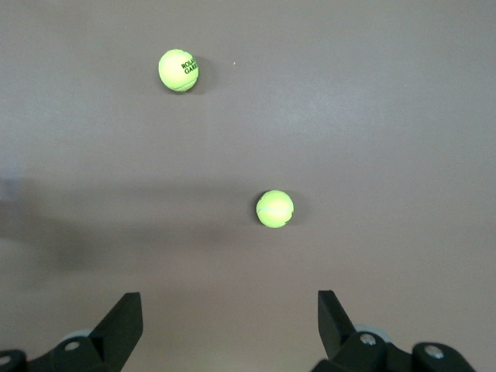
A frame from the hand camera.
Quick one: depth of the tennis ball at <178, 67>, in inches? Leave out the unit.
19.5
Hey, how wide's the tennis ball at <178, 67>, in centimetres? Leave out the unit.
6.5
